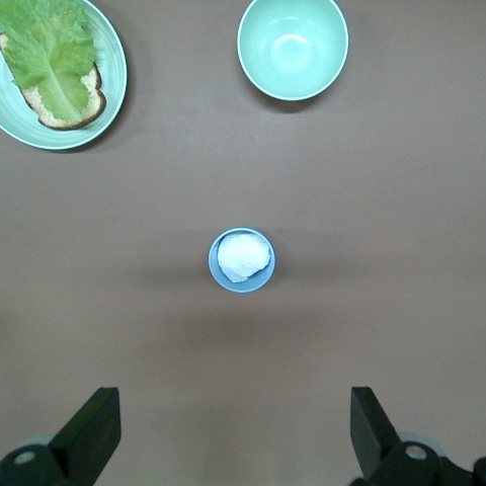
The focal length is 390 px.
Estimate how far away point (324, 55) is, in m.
0.511
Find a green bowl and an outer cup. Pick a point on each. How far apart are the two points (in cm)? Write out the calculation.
Green bowl: at (293, 41), depth ≈ 51.6 cm
Outer cup: at (259, 278), depth ≈ 50.6 cm
Offset in the image plane ≈ 31.6 cm
Depth offset = 51.6 - 50.6 = 1.0 cm
Total distance = √(offset in the image plane² + depth offset²) = √(31.6² + 1.0²) = 31.6 cm
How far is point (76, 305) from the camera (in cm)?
58.5
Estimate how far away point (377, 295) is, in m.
0.590
